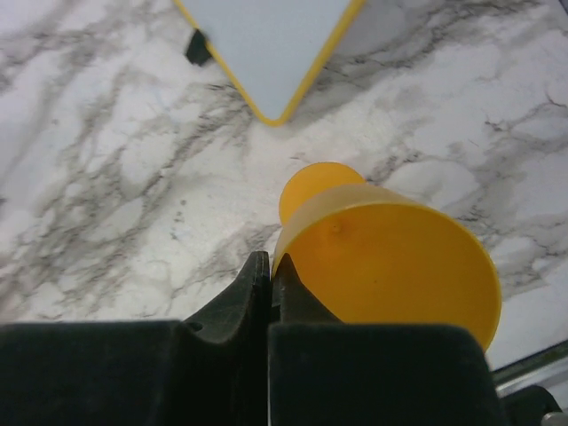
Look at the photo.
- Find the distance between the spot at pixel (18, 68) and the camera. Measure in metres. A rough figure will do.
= 0.37
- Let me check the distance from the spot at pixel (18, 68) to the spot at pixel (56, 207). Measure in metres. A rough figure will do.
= 0.15
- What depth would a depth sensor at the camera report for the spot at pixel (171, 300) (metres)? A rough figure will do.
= 0.35
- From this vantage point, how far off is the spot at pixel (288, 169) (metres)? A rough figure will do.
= 0.33
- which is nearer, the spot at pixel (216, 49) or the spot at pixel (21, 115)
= spot at pixel (216, 49)
